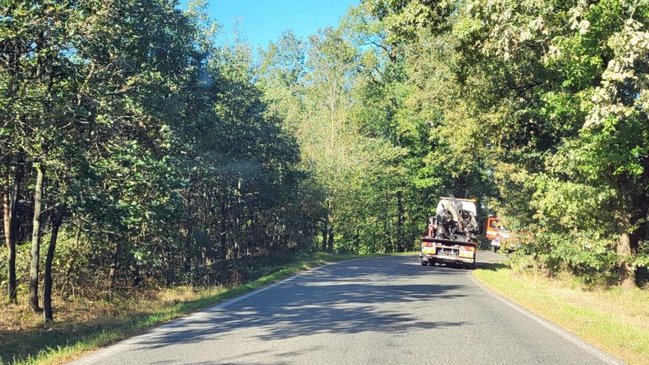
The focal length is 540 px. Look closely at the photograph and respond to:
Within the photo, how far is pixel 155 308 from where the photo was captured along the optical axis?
45.0ft

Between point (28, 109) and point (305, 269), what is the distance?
1556 cm

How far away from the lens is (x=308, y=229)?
43689 mm

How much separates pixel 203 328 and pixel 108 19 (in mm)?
6823

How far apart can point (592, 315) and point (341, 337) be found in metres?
5.67

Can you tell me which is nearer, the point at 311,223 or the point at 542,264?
the point at 542,264

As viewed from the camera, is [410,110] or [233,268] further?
[410,110]

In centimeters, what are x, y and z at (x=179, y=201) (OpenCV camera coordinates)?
(-410, 52, 1575)

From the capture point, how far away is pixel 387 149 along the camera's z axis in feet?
142

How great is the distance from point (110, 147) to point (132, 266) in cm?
889

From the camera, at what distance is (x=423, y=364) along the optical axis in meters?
6.34

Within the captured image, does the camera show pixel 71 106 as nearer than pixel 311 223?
Yes

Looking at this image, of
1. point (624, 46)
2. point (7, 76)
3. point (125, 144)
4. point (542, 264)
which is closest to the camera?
point (624, 46)

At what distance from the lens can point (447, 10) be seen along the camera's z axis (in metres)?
11.8

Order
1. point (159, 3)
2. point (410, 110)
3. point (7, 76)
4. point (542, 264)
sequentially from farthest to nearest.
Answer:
point (410, 110) → point (542, 264) → point (159, 3) → point (7, 76)

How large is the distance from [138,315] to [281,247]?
29.1 meters

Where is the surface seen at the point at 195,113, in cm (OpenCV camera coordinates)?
(-487, -262, 2088)

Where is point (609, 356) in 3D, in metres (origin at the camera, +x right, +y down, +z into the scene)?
(3.73, 2.27, 6.98)

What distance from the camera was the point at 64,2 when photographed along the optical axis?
10945mm

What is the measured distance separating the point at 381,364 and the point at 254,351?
1685mm

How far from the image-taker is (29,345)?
11050mm

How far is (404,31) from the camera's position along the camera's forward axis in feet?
40.4

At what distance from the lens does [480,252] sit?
48.0 meters
